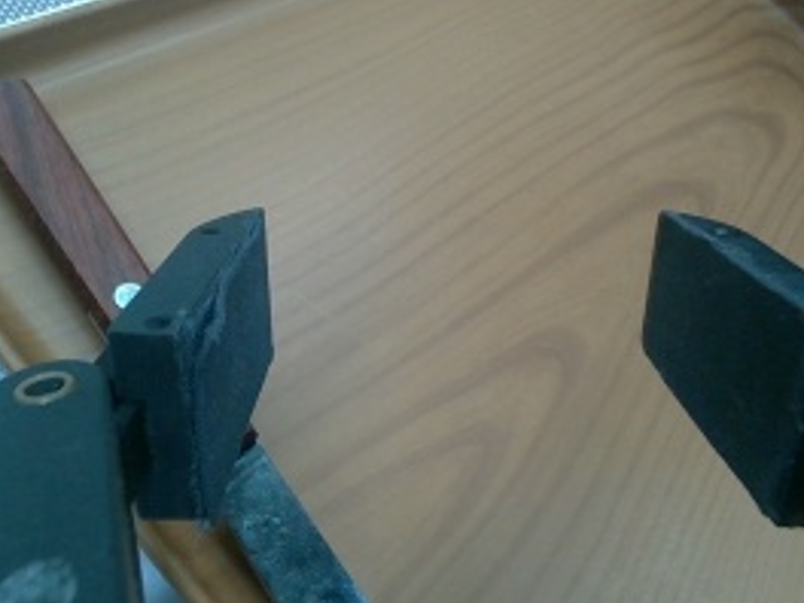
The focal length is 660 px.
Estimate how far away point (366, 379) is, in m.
0.154
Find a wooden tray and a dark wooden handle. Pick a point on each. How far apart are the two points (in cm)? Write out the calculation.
Wooden tray: pixel (519, 68), depth ≈ 23.3 cm
Dark wooden handle: pixel (1, 108), depth ≈ 14.3 cm
Gap across the image ≈ 13.4 cm
Depth gap = 23.3 − 14.3 = 9.0 cm
Distance = √(gap across the image² + depth gap²) = √(13.4² + 9.0²) = 16.1 cm
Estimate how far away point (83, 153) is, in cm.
15.6
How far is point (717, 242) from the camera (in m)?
0.089
